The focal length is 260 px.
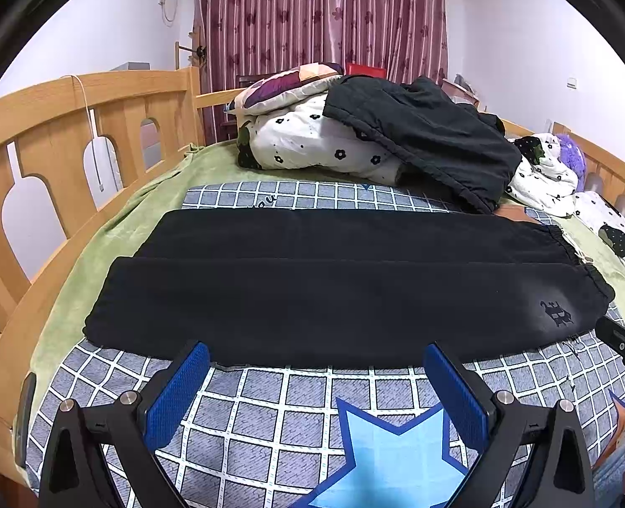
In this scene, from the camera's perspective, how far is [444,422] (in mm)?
179

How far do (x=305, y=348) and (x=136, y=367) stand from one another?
0.644 feet

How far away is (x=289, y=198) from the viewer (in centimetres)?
53.1

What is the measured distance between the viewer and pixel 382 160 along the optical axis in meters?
0.60

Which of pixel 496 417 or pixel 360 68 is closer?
pixel 496 417

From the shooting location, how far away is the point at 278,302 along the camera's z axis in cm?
28.7

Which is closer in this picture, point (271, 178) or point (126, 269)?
point (126, 269)

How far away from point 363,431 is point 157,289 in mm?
293

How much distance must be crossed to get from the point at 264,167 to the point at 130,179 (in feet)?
1.30

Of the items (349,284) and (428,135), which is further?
(428,135)

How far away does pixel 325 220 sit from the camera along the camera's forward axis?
1.506ft

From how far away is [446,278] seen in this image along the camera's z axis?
31.2cm

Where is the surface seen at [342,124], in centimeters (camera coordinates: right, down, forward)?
(7.2, -31.9, 57.1)

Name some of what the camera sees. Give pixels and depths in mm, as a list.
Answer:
- grey checked blanket (279, 417): 193 mm
- flowered quilt (313, 145): 588 mm

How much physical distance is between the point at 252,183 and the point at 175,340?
0.39 m

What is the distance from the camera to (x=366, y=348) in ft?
0.81

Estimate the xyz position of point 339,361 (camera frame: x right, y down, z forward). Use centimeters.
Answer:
(2.7, 10.7, 24.0)

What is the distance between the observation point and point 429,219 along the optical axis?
0.46 m
